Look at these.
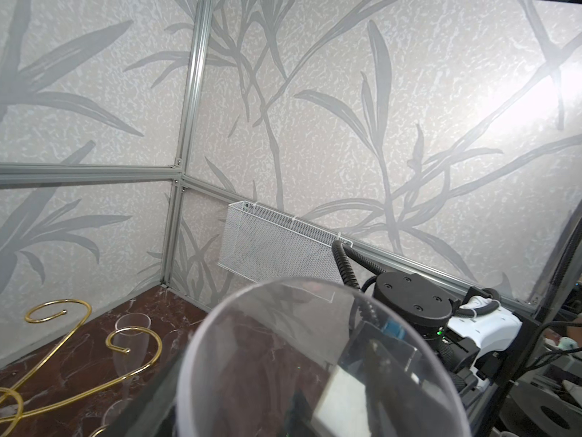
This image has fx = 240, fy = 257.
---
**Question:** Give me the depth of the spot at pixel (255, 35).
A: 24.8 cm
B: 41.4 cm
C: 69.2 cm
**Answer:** C

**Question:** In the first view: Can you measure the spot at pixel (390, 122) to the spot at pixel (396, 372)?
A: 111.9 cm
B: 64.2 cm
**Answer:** B

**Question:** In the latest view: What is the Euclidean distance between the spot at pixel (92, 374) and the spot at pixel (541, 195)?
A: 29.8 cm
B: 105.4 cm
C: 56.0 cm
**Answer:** B

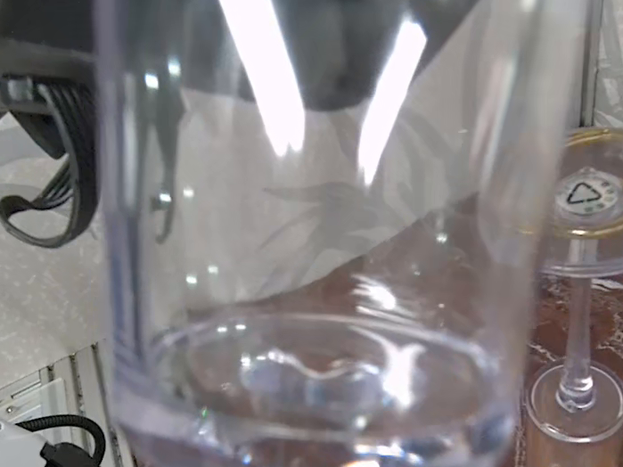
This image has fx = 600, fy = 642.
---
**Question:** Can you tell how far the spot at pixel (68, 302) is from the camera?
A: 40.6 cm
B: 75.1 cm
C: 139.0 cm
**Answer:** B

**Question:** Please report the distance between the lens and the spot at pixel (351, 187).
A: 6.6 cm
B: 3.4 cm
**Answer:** A

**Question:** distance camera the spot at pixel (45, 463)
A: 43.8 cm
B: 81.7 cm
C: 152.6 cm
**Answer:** A

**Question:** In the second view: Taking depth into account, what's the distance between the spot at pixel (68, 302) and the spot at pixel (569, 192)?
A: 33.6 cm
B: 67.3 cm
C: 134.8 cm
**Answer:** B

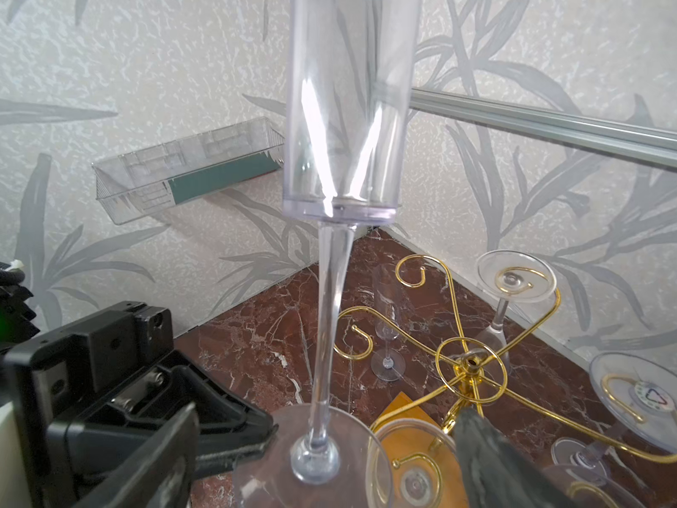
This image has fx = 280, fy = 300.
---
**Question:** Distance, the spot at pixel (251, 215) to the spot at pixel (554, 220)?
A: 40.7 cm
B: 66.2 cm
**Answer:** B

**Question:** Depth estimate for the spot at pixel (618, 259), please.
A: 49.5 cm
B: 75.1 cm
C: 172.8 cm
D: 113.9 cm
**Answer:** A

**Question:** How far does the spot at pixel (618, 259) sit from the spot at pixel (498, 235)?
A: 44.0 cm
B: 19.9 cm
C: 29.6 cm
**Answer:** B

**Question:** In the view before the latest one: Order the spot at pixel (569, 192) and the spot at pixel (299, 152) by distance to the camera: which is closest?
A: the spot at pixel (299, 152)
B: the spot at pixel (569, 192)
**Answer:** A

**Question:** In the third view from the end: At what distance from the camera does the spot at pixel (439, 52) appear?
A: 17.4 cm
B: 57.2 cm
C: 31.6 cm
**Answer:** B

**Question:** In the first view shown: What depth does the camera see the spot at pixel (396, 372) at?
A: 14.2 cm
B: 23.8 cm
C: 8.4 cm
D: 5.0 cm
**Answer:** C

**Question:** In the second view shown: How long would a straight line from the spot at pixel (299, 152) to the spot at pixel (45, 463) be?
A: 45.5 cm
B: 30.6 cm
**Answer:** A

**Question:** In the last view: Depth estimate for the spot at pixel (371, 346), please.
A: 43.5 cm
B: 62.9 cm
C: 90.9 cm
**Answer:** B

